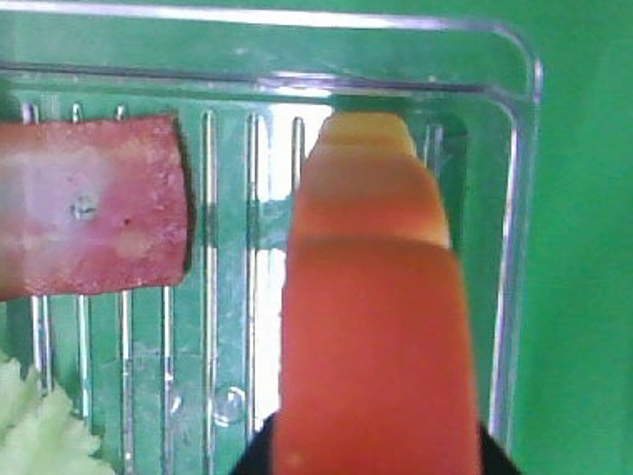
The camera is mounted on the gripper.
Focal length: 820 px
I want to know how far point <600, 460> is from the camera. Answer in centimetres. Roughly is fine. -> 21 centimetres
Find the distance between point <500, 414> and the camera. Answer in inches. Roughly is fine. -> 8 inches
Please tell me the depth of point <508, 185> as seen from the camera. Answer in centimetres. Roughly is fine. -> 20 centimetres
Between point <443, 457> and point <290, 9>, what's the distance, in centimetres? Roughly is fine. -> 15 centimetres
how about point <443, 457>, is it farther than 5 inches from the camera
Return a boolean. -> false
